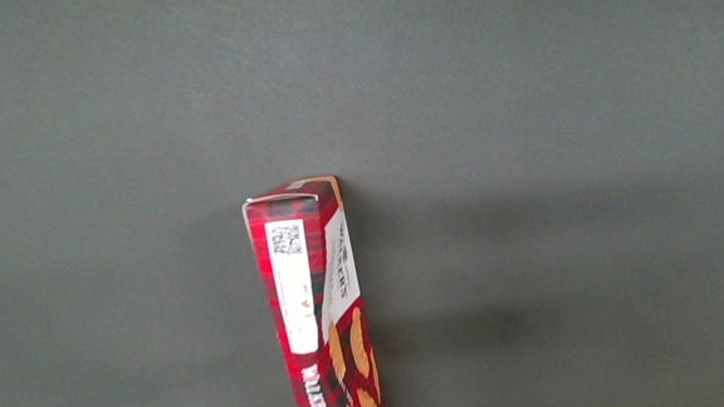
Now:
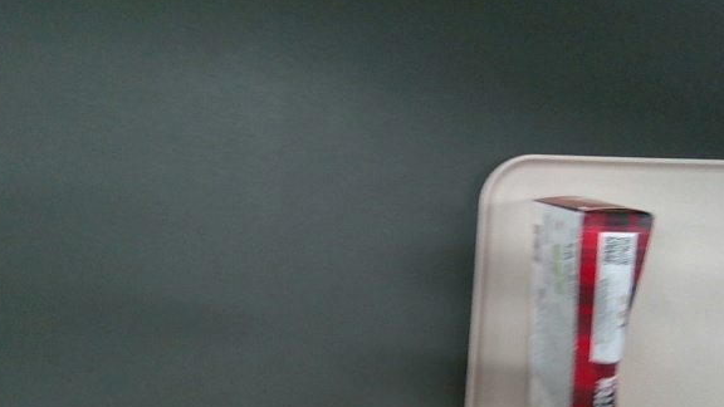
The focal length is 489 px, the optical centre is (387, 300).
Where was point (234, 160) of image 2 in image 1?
[474, 20]
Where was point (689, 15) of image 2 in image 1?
out of view
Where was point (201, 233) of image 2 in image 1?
[447, 120]
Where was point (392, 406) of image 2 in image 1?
[687, 265]
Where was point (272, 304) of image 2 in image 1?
[538, 183]
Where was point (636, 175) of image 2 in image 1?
out of view
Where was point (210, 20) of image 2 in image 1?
out of view
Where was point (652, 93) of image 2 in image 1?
out of view
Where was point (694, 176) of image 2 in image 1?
out of view
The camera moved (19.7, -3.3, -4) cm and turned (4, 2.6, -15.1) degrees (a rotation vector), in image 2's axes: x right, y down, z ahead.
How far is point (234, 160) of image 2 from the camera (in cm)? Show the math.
Same point in image 1: (474, 20)
Lens distortion: small
Without the rotation = (474, 20) rotated by (-4, -2.6, 15.1) degrees = (511, 93)
Shift in x = 511 − 234 = 277 px
Pixels from centre = 511 − 387 = 124 px
Depth = (focal length × move right − pixels from centre × move ahead) / shift = (489 × 19.7 − 124 × (-4)) / 277 = (9633.3 − (-496)) / 277 = 10129.3 / 277 = 36.6 cm
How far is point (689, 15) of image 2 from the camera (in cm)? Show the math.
Same point in image 1: out of view, so can't triangulate
Estimated depth ≈ 32.4 cm
